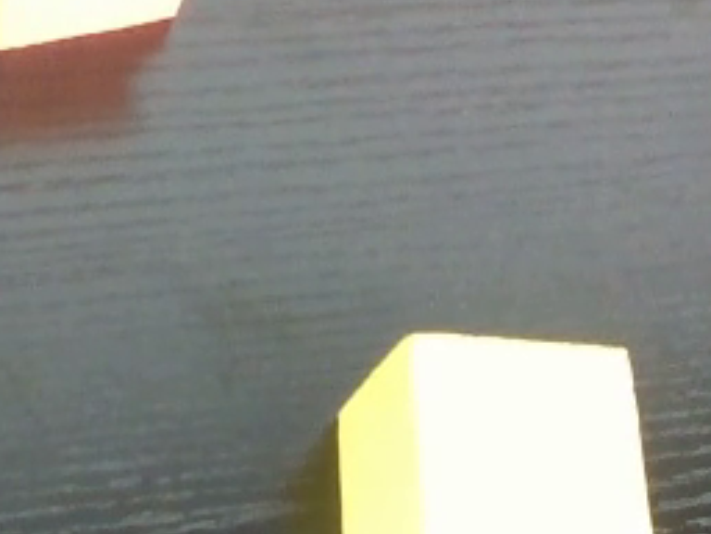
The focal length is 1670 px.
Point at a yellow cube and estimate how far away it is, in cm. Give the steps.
Pixel: (492, 454)
Edges: (340, 481), (645, 481)
Apparent size = 645 - 340 = 305 px
Real size ~ 5.0 cm
Distance = focal length * real size / apparent size = 1670 * 5.0 / 305 = 27.4 cm
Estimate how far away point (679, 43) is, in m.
0.34
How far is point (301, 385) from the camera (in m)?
0.29
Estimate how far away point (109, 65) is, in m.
0.31
